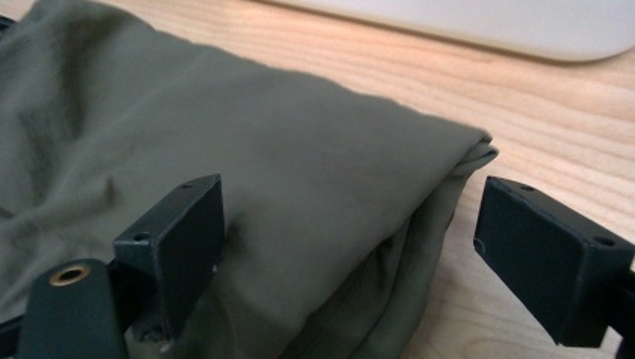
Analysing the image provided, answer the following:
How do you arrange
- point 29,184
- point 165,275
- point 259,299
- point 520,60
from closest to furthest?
point 165,275
point 259,299
point 29,184
point 520,60

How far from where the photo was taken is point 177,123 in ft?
0.449

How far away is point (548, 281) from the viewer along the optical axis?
6.9 centimetres

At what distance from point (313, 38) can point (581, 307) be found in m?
0.176

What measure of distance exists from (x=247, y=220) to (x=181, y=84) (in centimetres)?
8.7

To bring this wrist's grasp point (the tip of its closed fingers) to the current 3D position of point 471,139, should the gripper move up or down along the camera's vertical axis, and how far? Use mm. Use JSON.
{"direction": "up", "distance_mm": 18}

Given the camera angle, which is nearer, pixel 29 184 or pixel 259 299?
pixel 259 299

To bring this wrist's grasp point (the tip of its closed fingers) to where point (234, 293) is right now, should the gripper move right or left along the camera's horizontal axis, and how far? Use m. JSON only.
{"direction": "left", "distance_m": 0.031}

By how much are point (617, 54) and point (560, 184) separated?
8.0cm

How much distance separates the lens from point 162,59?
0.167m

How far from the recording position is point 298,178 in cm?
10.3

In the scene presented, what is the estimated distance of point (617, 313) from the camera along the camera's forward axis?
0.201 feet

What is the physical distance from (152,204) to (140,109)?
0.188 feet

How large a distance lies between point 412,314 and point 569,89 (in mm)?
129

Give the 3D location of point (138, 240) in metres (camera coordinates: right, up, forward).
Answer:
(-0.035, -0.012, 0.063)

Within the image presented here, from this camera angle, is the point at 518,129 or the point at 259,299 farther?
the point at 518,129

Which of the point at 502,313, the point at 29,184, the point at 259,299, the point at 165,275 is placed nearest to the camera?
the point at 165,275

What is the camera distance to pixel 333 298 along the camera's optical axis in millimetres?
90

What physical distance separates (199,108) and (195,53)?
0.047 m

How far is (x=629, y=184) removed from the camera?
11.9 cm

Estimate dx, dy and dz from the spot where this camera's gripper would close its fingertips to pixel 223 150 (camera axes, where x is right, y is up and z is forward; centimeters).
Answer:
(-4.3, 1.7, 0.9)

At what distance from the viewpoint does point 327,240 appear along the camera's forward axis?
0.301 ft

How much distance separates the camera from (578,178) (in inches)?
4.84

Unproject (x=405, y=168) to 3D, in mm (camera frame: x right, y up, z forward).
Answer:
(26, 3, 97)

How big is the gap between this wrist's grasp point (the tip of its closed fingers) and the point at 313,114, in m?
0.032

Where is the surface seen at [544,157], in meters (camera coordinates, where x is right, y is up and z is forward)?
(0.091, 0.009, 0.129)

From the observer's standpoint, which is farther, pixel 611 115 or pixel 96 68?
pixel 96 68
